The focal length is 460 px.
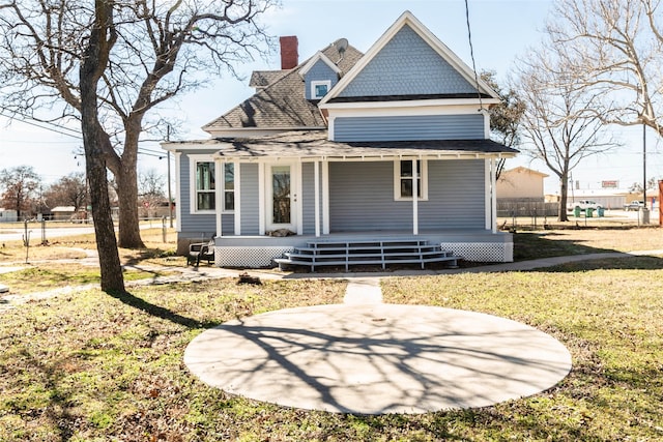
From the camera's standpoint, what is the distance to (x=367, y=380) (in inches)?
175

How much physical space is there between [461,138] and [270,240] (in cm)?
698

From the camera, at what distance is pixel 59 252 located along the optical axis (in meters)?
18.2

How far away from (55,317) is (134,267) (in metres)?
6.54

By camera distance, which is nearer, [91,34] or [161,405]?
[161,405]

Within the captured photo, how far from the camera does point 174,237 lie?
27750 mm

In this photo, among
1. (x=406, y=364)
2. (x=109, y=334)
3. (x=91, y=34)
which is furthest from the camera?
(x=91, y=34)

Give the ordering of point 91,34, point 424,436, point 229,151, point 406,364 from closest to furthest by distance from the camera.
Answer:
point 424,436
point 406,364
point 91,34
point 229,151

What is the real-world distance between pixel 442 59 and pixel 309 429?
14.0 m

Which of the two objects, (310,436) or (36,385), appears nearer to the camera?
(310,436)

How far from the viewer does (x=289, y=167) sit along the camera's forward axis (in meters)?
14.6

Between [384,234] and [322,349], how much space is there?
8.66 metres

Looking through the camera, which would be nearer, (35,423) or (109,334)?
(35,423)

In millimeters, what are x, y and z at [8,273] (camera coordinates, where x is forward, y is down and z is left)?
(12430, 1415, 8643)

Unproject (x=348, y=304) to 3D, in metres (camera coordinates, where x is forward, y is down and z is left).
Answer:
(8.16, 1.47, -0.30)

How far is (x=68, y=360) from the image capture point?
17.4 ft

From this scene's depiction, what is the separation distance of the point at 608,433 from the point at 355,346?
9.12ft

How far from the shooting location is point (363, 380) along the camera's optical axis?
4.46 meters

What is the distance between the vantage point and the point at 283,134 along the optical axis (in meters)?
16.9

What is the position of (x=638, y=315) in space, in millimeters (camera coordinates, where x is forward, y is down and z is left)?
(7004, 1423, -4635)

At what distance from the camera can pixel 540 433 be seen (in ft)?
11.2

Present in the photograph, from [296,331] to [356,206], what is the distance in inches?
373

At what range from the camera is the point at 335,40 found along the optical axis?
75.8 ft
